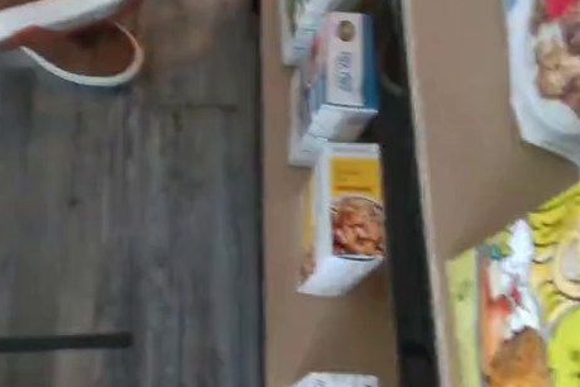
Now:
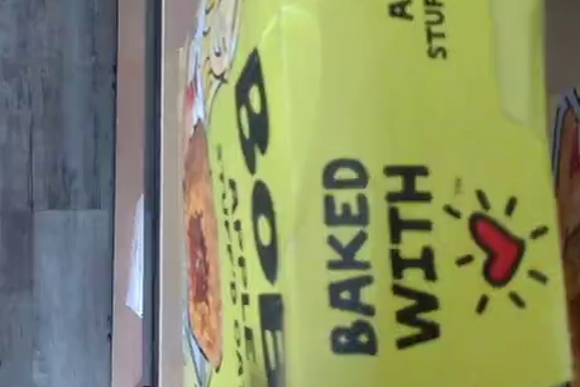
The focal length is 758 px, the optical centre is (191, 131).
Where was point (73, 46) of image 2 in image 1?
[219, 236]
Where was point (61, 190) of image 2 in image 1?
[210, 375]
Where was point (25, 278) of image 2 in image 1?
out of view
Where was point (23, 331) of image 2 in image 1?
out of view
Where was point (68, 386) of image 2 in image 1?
out of view
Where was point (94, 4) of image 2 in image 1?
[236, 197]
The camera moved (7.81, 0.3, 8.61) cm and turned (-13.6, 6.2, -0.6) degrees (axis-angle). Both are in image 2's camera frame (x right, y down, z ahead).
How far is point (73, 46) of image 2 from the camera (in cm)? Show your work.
Same point in image 1: (219, 236)
Lens distortion: small
Corrected for the turn = (219, 236) rotated by (13.6, -6.2, 0.6) degrees = (136, 55)
Shift in x = 136 - 73 = 63 px
Pixels from centre = 136 - 191 = -55 px
Depth = (focal length · move right - pixels from centre · move ahead) / shift = (758 · 7.81 - (-55) · 8.61) / 63 = (5919.98 - (-473.55)) / 63 = 6393.53 / 63 = 101.5 cm
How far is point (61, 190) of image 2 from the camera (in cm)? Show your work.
Same point in image 1: (210, 375)
Lens distortion: small
Corrected for the turn = (210, 375) rotated by (13.6, -6.2, 0.6) degrees = (127, 187)
Shift in x = 127 - 61 = 66 px
Pixels from centre = 127 - 191 = -64 px
Depth = (focal length · move right - pixels from centre · move ahead) / shift = (758 · 7.81 - (-64) · 8.61) / 66 = (5919.98 - (-551.04)) / 66 = 6471.02 / 66 = 98.0 cm
